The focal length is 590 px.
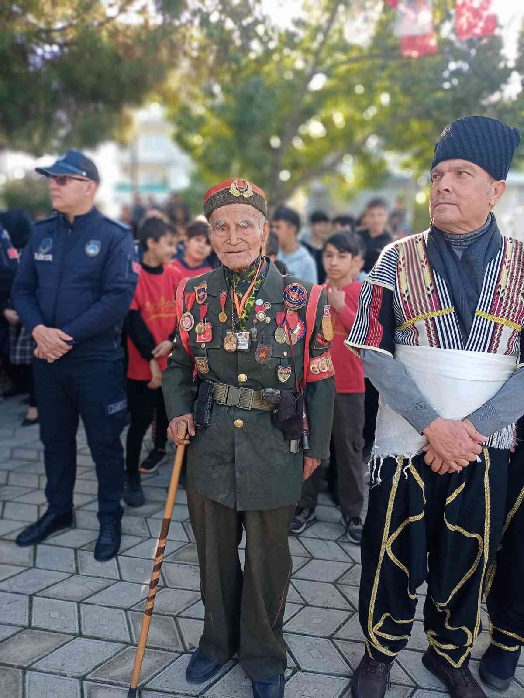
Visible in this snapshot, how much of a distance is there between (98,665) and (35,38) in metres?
5.62

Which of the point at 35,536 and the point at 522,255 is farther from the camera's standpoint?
the point at 35,536

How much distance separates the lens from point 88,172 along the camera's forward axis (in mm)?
3459

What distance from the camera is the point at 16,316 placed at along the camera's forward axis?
5.50 meters

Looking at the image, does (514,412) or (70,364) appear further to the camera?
(70,364)

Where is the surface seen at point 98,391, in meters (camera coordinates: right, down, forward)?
(-0.95, 0.25, 3.44)

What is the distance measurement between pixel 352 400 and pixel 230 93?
5.89 m

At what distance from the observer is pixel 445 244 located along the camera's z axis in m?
2.26

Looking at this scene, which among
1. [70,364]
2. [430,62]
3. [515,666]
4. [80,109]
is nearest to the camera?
[515,666]

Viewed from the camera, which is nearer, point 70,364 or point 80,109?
point 70,364

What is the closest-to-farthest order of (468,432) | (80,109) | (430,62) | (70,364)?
(468,432) < (70,364) < (80,109) < (430,62)

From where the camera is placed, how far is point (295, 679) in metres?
2.52

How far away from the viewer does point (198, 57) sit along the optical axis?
6480 mm

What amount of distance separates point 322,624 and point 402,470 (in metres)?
1.07

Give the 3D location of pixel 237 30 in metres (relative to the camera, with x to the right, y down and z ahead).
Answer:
(-0.25, -3.21, 5.99)

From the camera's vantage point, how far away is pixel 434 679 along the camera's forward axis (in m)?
2.56

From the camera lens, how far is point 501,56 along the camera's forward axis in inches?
291

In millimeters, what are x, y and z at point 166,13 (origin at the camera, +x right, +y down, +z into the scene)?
(-921, -3228, 5707)

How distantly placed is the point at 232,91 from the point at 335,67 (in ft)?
9.86

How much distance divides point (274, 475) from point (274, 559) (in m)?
0.37

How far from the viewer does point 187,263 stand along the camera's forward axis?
4.83m

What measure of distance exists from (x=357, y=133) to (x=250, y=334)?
12.5 meters

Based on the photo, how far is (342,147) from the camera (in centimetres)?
1384
